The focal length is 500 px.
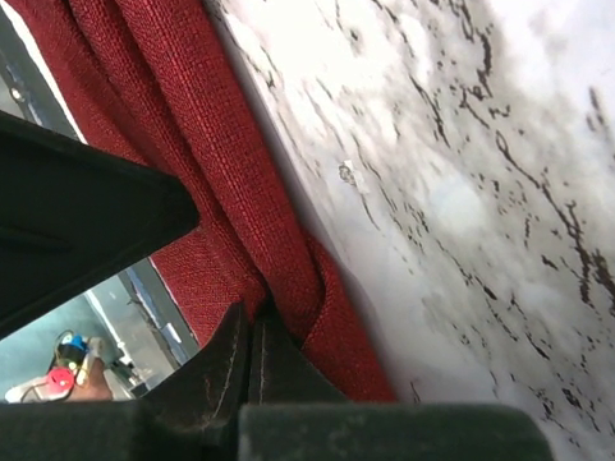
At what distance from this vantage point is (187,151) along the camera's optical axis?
0.398 ft

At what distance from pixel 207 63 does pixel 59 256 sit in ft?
0.171

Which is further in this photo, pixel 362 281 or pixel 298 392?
pixel 362 281

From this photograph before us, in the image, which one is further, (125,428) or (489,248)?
(489,248)

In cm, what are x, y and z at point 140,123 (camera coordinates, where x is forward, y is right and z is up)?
(12.7, -4.3, 2.8)

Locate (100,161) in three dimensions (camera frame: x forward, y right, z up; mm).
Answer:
(109, -46, 15)

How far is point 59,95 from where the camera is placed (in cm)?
26.6

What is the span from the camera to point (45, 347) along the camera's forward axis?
2.752 ft

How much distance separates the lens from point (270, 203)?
0.361 ft

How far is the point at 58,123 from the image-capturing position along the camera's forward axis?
307mm

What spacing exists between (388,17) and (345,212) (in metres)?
0.040

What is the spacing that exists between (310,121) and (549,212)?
46 mm

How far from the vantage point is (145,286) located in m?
0.342

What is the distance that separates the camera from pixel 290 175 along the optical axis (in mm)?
111

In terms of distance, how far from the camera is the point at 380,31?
72 mm

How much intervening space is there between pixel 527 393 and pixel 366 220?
4.1cm

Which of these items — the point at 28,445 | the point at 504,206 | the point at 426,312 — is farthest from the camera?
the point at 426,312

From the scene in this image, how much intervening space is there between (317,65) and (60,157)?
0.193 feet

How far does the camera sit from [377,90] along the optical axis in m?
0.078

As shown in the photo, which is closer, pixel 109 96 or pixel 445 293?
pixel 445 293

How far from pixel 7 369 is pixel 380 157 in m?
0.940

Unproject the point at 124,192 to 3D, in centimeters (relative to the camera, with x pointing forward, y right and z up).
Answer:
(11.2, -4.2, 0.9)

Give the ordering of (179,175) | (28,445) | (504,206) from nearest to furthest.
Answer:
1. (28,445)
2. (504,206)
3. (179,175)
